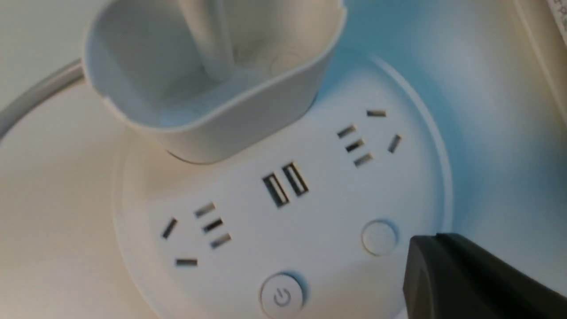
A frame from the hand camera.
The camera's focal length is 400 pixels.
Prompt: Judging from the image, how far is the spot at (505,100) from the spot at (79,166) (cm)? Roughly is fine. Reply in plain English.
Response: The spot at (505,100) and the spot at (79,166) are 20 cm apart.

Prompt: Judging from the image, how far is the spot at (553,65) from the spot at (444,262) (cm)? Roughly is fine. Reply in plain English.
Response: The spot at (553,65) and the spot at (444,262) are 14 cm apart.

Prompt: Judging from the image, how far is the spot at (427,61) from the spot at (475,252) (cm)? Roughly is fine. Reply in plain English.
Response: The spot at (427,61) and the spot at (475,252) are 11 cm apart.

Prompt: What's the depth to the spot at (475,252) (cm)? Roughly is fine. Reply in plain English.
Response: The camera is separated from the spot at (475,252) by 10 cm.

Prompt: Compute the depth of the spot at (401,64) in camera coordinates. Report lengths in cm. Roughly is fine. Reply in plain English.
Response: The camera sees the spot at (401,64) at a depth of 19 cm.

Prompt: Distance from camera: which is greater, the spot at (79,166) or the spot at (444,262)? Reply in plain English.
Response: Of the pair the spot at (79,166) and the spot at (444,262), the one farther out is the spot at (79,166).

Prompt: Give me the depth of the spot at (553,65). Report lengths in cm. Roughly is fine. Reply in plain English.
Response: The depth of the spot at (553,65) is 19 cm.

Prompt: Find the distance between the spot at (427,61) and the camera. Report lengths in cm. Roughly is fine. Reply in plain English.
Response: The spot at (427,61) sits 19 cm from the camera.

